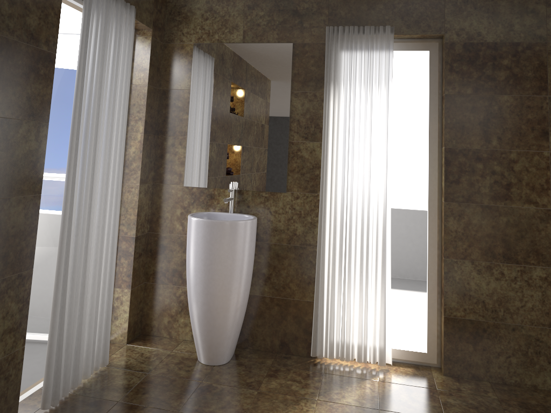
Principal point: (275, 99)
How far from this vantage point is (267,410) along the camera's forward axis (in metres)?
2.42

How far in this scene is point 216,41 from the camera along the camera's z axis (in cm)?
352

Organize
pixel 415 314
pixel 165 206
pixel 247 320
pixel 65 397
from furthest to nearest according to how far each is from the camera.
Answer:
pixel 415 314 > pixel 165 206 > pixel 247 320 > pixel 65 397

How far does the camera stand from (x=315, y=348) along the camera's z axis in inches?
120

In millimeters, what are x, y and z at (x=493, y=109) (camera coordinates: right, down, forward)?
(1430, 68, 3056)

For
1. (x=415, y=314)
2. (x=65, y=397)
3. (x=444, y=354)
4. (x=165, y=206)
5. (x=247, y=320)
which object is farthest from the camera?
(x=415, y=314)

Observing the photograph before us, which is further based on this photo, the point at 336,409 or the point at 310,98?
the point at 310,98

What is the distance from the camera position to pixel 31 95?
2231mm

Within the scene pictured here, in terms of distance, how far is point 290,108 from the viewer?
3.34 m

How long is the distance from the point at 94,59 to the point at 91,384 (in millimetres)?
1819

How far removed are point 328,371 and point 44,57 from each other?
248cm

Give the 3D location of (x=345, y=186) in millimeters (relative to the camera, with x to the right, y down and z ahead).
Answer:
(477, 593, 3180)

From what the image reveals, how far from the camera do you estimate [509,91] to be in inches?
120

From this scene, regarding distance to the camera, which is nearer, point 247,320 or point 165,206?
point 247,320

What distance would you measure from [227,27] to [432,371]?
272cm

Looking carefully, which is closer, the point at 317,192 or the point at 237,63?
the point at 317,192

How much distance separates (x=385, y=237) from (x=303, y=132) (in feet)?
2.91

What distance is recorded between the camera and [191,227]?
297 centimetres

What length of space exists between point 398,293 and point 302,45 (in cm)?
297

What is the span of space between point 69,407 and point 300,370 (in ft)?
4.33

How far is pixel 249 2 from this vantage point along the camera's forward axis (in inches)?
138

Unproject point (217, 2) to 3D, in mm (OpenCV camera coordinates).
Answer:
(-443, -740, 3559)

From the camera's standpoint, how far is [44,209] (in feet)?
10.8
